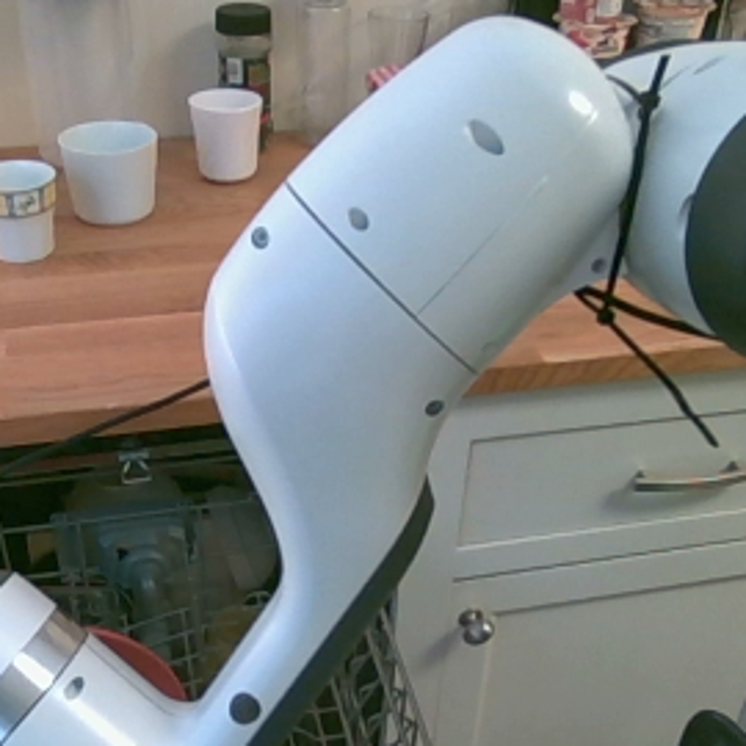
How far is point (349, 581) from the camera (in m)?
0.426
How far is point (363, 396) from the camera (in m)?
0.380
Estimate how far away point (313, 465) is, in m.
0.397
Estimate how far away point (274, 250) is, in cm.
38.2
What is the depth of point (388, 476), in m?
0.403
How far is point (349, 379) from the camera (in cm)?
37.7
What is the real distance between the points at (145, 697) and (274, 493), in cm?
14.5
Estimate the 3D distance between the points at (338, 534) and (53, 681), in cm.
15.0
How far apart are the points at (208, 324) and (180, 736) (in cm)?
19.4
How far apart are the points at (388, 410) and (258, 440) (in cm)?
4.9
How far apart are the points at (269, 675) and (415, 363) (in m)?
0.152
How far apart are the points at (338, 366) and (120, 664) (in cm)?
20.3
